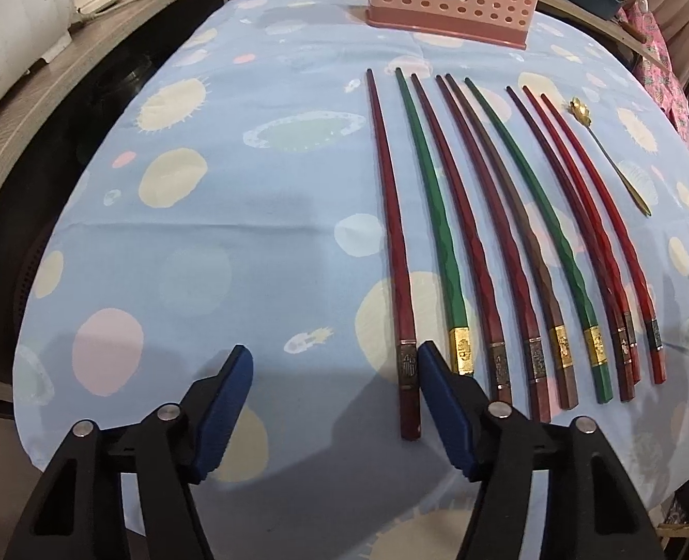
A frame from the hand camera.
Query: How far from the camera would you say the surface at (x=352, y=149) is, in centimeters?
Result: Approx. 17.0 cm
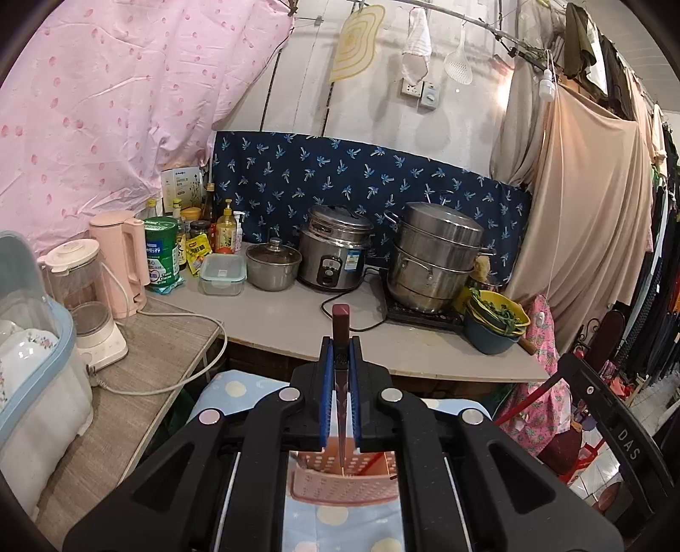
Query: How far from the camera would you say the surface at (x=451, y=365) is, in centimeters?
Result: Approx. 66.3 cm
